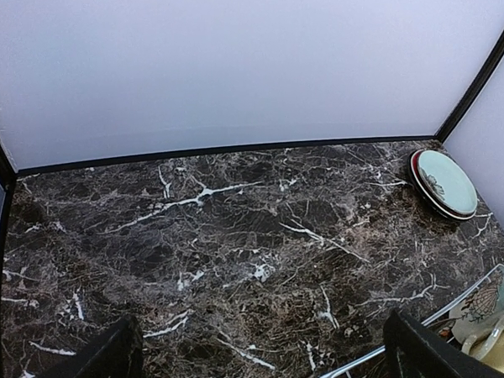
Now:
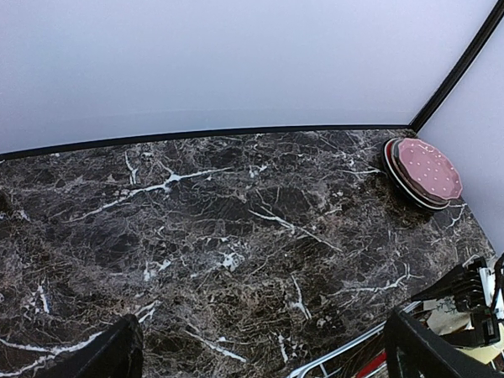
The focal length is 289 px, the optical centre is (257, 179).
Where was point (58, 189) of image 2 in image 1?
[93, 202]
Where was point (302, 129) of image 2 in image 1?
[330, 143]
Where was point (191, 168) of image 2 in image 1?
[223, 182]
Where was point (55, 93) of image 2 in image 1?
[90, 110]
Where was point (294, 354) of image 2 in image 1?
[321, 362]
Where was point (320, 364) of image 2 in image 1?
[346, 372]
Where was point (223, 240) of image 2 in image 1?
[255, 252]
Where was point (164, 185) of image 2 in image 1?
[197, 199]
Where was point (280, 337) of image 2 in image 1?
[309, 345]
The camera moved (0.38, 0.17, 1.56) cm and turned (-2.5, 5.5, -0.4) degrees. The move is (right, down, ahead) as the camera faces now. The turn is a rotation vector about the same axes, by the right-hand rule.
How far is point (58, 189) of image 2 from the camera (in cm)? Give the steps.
In image 1: (93, 202)
Lens distortion: too large to triangulate
Depth by eye ≈ 37.3 cm
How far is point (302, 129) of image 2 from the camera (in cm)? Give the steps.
In image 1: (330, 143)
Lens distortion: small
With the camera's turn undone = (330, 143) rotated by (2.5, -5.5, 0.4) degrees = (302, 131)
Disparity in y = 131 - 129 = 2 px, too small to triangulate
Depth by eye ≈ 63.0 cm
